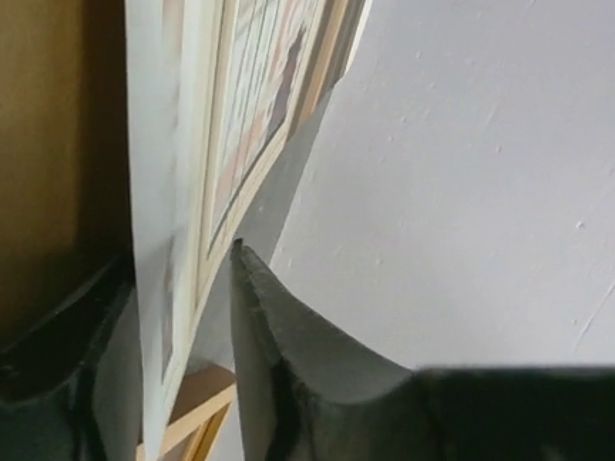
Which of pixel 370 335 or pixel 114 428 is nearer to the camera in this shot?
pixel 114 428

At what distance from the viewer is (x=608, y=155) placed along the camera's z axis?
1.503 ft

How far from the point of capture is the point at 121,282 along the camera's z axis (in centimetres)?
11.2

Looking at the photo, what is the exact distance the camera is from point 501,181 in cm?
47.7

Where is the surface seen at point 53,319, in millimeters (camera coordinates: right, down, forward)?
(-39, 14, 91)

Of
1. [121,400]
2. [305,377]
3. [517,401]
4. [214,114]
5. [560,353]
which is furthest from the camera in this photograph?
[560,353]

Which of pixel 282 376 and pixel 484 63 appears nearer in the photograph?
pixel 282 376

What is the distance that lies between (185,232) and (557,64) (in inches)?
14.17

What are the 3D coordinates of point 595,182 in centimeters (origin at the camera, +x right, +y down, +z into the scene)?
(19.6, -3.4, 46.6)

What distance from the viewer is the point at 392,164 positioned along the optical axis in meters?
0.486

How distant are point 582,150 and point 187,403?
12.80 inches

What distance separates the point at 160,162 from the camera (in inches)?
5.04

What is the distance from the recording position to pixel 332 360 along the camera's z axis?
0.081m

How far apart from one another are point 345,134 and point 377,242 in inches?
3.61

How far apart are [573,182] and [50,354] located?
45.0 cm

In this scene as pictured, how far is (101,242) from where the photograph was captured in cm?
13.3

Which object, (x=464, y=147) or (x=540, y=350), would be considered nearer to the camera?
(x=464, y=147)

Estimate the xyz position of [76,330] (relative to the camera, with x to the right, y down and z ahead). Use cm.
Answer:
(-3.4, 1.5, 8.7)

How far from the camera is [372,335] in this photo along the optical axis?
54.3 cm

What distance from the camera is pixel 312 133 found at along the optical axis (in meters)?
0.424

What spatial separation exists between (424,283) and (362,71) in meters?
0.176

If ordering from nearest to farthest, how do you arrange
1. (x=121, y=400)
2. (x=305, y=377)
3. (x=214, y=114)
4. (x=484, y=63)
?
(x=305, y=377) → (x=121, y=400) → (x=214, y=114) → (x=484, y=63)

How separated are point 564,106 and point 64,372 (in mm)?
442
